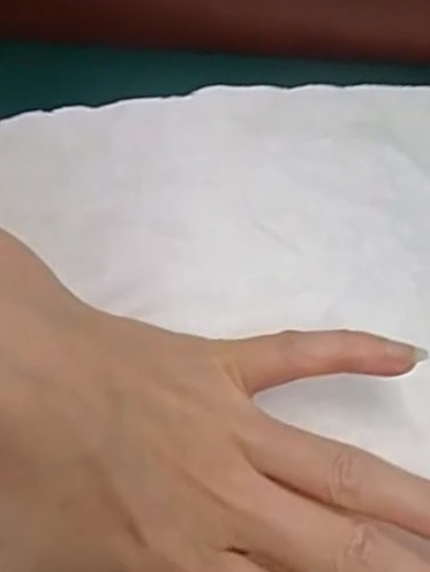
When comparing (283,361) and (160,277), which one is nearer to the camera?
(283,361)

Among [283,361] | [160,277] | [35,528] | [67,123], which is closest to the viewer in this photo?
[35,528]

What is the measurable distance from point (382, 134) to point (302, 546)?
0.149 m

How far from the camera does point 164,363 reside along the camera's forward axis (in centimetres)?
19.4

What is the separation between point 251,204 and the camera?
248mm

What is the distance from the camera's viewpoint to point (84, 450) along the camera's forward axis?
175 mm

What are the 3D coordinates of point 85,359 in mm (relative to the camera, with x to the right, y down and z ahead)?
(-32, 17, 181)

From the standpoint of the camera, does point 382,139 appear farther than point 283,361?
Yes

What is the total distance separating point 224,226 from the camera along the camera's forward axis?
24.5 centimetres

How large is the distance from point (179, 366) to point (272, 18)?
0.151 meters

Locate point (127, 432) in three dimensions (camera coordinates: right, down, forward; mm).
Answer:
(-21, 34, 179)

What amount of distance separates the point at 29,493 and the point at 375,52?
0.672 ft

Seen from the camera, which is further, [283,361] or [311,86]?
[311,86]

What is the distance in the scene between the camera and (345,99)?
0.267 meters

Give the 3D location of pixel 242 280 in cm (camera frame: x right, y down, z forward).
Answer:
(0.9, -0.3, 23.8)

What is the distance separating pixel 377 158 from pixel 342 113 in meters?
0.024

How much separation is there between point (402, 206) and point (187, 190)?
0.078 meters

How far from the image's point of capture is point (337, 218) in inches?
9.67

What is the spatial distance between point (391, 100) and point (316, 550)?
16.7 cm

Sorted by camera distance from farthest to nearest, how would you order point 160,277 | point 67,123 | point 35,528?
point 67,123 → point 160,277 → point 35,528

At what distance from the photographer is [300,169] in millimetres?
254

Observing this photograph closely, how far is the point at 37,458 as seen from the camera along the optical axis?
17.4cm

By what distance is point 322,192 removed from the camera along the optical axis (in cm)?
25.0
